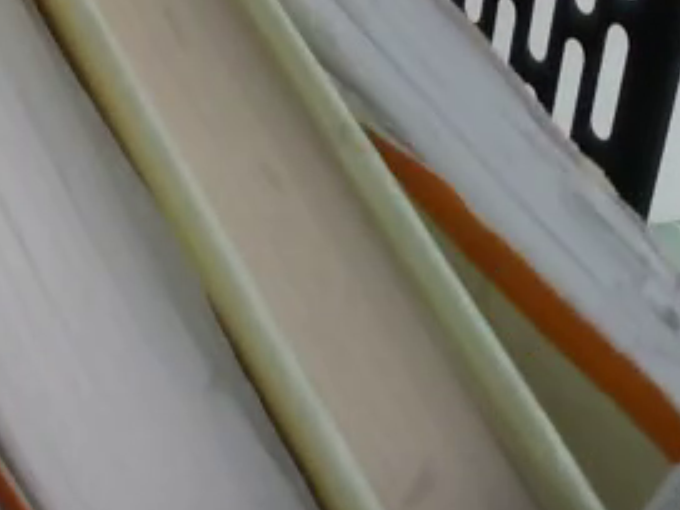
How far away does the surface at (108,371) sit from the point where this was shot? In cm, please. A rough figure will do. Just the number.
14
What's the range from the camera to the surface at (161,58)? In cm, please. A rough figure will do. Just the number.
16
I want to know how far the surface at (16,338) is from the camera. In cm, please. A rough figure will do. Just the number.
14
